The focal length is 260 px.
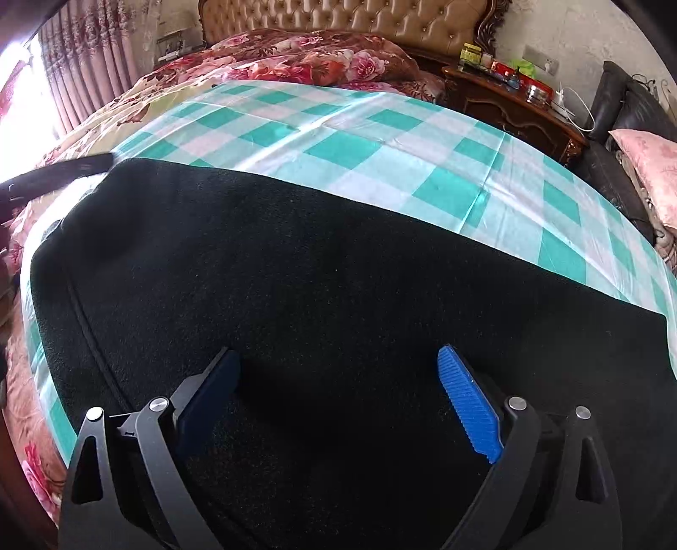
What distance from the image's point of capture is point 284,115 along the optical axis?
29.6 cm

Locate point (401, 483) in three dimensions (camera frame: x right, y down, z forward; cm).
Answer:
(2.5, 8.4, 8.2)

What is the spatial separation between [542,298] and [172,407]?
0.194 meters

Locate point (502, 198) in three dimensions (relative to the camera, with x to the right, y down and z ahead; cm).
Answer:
(15.0, -7.6, 20.0)

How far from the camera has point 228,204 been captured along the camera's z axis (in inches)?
6.68

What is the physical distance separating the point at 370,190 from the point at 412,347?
0.429ft

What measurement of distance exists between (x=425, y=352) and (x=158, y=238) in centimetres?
18.8

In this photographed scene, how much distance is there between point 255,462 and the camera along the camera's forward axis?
0.283 feet

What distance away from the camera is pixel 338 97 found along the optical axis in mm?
342

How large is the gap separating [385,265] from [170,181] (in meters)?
0.208

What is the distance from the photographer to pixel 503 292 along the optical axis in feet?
0.432

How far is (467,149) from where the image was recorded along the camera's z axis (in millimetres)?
248

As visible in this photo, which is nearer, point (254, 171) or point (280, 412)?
point (280, 412)

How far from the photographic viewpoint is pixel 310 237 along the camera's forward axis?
15.2cm

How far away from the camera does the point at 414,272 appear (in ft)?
0.456

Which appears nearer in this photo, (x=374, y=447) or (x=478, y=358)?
(x=374, y=447)
